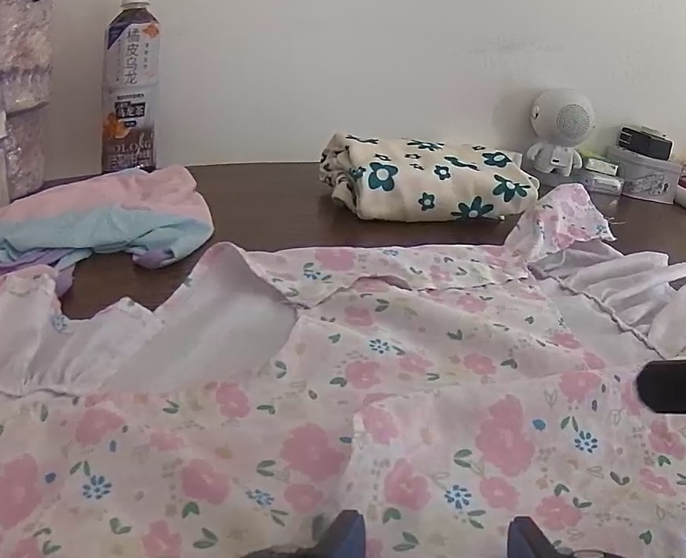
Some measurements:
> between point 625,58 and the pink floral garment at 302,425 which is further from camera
point 625,58
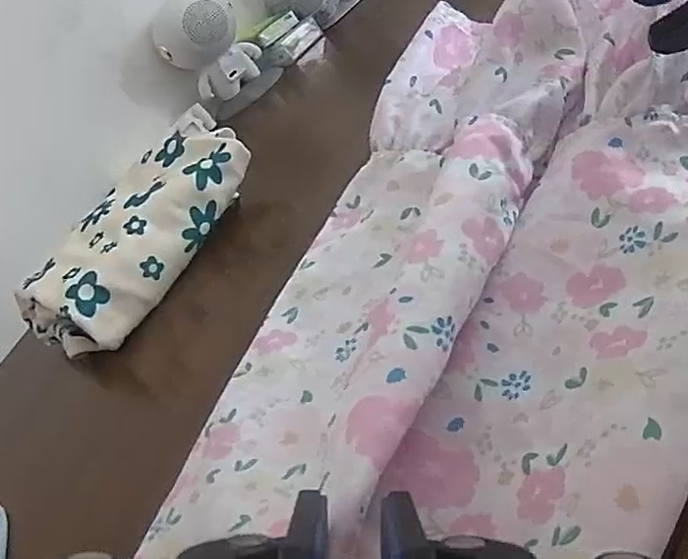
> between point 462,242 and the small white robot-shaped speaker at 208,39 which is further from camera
the small white robot-shaped speaker at 208,39
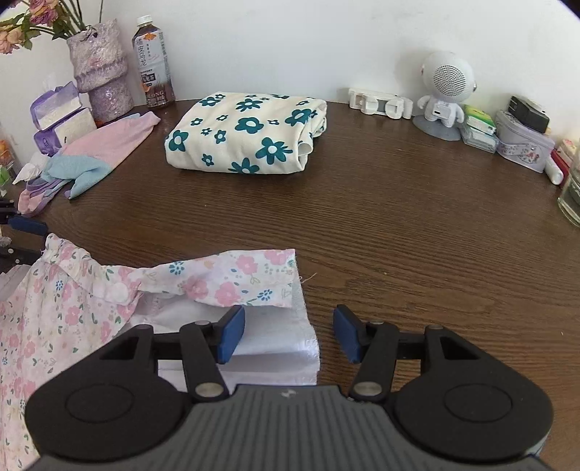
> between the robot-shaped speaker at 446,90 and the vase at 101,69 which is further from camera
the vase
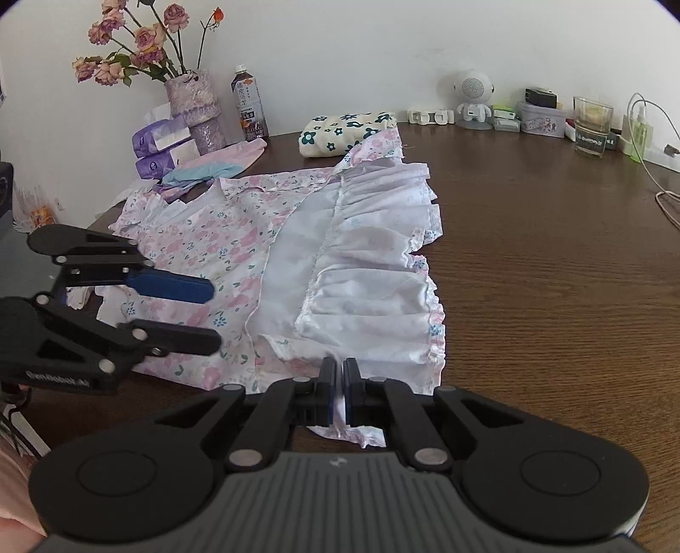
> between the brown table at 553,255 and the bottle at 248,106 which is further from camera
the bottle
